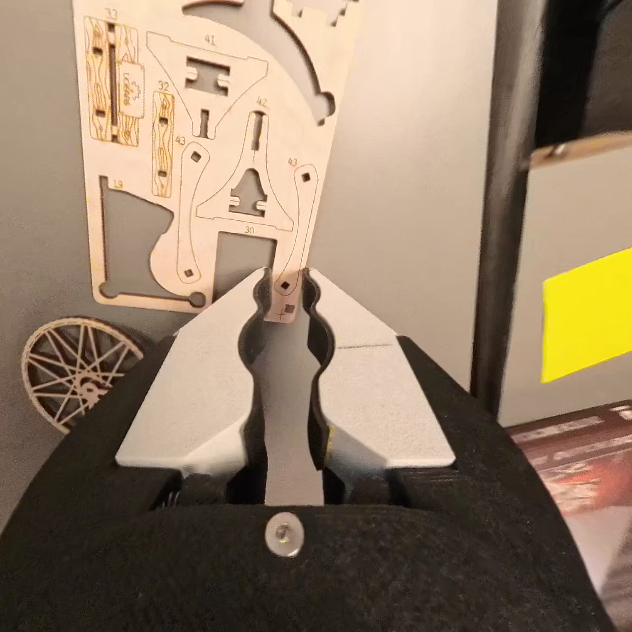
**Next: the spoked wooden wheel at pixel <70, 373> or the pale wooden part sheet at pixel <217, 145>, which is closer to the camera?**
It looks like the pale wooden part sheet is nearer.

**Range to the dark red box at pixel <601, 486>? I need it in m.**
It's roughly 0.267 m from the lens.

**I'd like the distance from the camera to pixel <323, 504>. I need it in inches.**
That's 9.7 in.

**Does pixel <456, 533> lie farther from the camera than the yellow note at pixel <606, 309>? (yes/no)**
No

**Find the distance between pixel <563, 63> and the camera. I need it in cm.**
Maybe 14.8 cm.

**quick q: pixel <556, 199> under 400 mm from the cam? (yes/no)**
Yes

